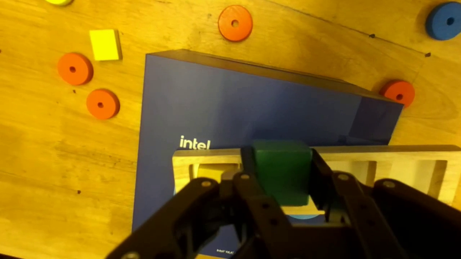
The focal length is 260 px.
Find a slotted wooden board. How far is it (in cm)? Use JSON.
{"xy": [425, 166], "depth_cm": 20.4}
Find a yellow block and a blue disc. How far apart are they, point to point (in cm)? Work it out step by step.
Yellow block: at (104, 37), depth: about 29.1 cm
Blue disc: at (444, 18), depth: about 27.5 cm
Difference in the image plane: about 36.1 cm
Depth difference = 29.1 - 27.5 = 1.6 cm
Distance = sqrt(difference in the image plane^2 + depth difference^2) = sqrt(36.1^2 + 1.6^2) = 36.1 cm
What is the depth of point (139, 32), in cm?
29.8
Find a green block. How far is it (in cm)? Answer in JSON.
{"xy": [282, 157], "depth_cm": 14.9}
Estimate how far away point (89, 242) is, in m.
0.398
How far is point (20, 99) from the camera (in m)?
0.328
